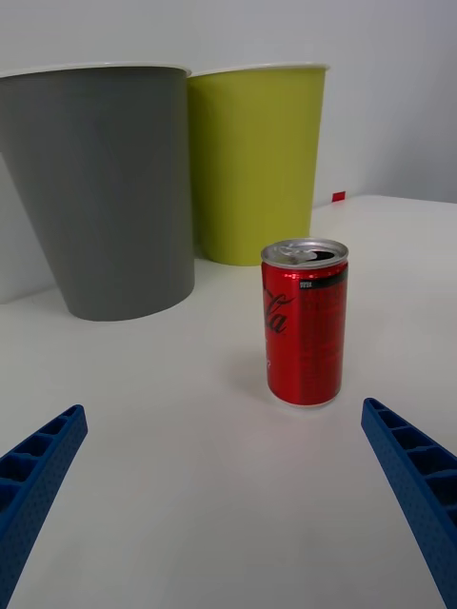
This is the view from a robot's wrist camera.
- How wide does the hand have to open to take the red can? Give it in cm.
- About 5 centimeters across.
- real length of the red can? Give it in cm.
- Estimated 11 centimeters.
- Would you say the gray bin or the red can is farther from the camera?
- The gray bin.
